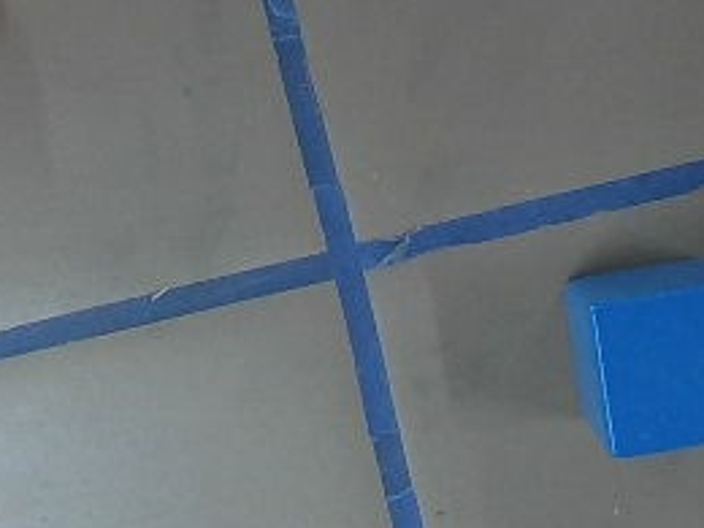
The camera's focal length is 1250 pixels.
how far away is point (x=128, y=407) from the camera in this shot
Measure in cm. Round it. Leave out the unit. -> 44
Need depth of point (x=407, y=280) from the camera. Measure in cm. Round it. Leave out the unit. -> 43
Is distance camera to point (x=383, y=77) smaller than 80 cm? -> yep
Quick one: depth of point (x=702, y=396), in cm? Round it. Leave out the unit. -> 38
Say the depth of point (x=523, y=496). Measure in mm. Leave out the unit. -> 437
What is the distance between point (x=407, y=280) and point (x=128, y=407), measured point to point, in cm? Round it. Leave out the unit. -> 11
